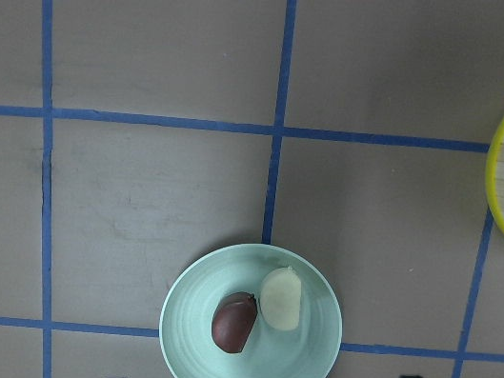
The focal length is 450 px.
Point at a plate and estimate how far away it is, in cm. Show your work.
Pixel: (281, 366)
Endpoints: (159, 328), (341, 328)
Size in pixels = 341 − 159 = 182 px
Actual size ≈ 20.1 cm
Distance = focal length × actual size / size in pixels = 450 × 20.1 / 182 = 49.7 cm
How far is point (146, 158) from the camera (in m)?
0.47
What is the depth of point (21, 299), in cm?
51.9
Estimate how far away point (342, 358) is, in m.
0.53
